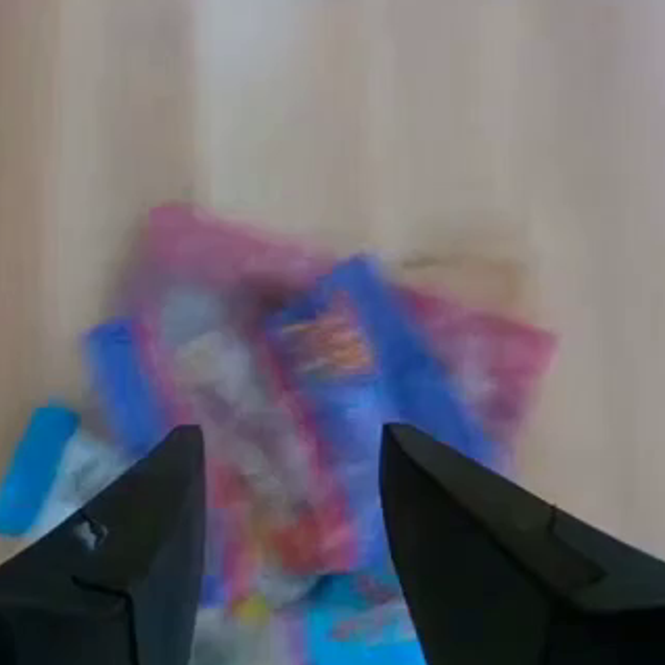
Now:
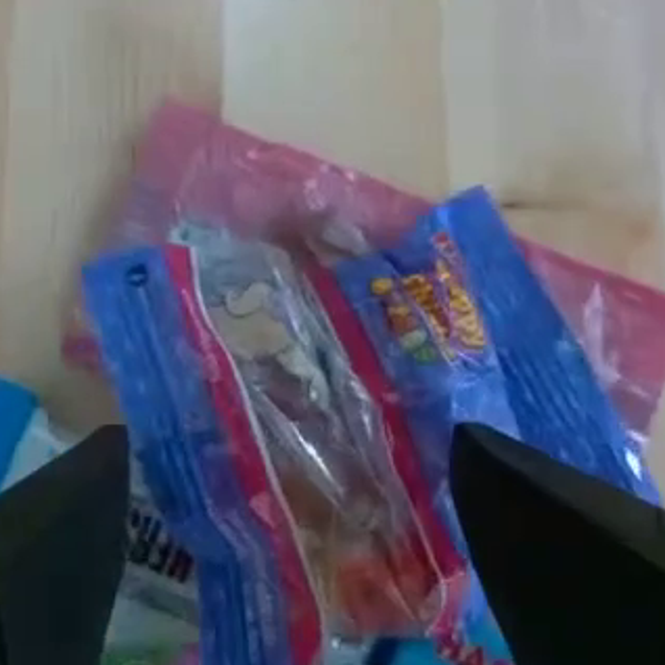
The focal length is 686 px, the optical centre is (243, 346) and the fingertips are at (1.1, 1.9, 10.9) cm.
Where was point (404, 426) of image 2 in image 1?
[310, 427]
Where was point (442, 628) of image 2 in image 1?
[339, 566]
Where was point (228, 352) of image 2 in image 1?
[179, 385]
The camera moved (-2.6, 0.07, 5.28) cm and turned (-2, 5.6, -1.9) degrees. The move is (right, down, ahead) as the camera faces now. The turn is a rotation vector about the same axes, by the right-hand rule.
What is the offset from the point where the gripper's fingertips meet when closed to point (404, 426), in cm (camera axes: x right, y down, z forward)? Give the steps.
Same point in image 1: (310, 427)
Lens distortion: small
Corrected for the turn = (310, 427) rotated by (2, -5.6, 1.9) degrees = (240, 404)
Shift in x = 240 − 404 = -164 px
Pixels from centre = 240 − 243 = -3 px
Depth = (focal length × move right − pixels from centre × move ahead) / shift = (686 × (-2.6) − (-3) × 5.28) / (-164) = (-1783.6 − (-15.84)) / (-164) = -1767.76 / (-164) = 10.8 cm
Right of the camera = (x − centre x) × depth / focal length = (404 − 243) × 10.8 / 686 = 2.5 cm
Down from the camera = (y − centre y) × depth / focal length = (426 − 346) × 10.8 / 686 = 1.3 cm
From the fingertips = (right, down, depth) − fingertips = (2.5, 1.3, 10.8) − (1.1, 1.9, 10.9) = (1.4, -0.6, -0.1) cm
Would closing now pinch that exact spot? yes
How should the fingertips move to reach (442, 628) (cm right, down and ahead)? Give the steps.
Same point in image 1: (339, 566)
Lens distortion: small
Corrected for the turn = (339, 566) rotated by (2, -5.6, 1.9) degrees = (264, 540)
Shift in x = 264 − 442 = -178 px
Pixels from centre = 264 − 243 = 21 px
Depth = (focal length × move right − pixels from centre × move ahead) / shift = (686 × (-2.6) − 21 × 5.28) / (-178) = (-1783.6 − 110.88) / (-178) = -1894.48 / (-178) = 10.6 cm
Right of the camera = (x − centre x) × depth / focal length = (442 − 243) × 10.6 / 686 = 3.1 cm
Down from the camera = (y − centre y) × depth / focal length = (628 − 346) × 10.6 / 686 = 4.4 cm
From the fingertips = (right, down, depth) − fingertips = (3.1, 4.4, 10.6) − (1.1, 1.9, 10.9) = (2.0, 2.5, -0.3) cm
Would closing now pinch that exact spot? no
